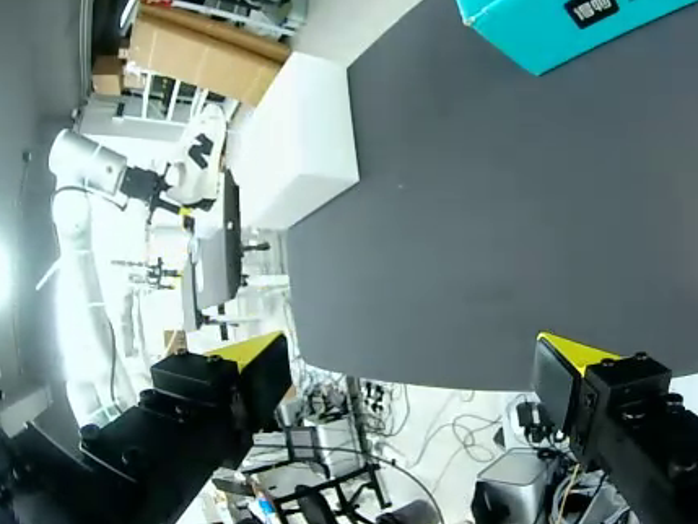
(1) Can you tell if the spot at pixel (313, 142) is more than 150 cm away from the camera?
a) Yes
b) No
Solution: b
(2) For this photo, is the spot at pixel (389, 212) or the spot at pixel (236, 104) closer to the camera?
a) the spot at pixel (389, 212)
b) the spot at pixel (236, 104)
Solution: a
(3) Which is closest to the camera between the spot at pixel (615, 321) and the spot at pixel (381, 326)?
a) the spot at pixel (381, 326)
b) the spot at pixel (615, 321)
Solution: b
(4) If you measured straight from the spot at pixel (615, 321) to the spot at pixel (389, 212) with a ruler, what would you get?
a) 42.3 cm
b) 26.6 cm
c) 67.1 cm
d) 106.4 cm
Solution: a
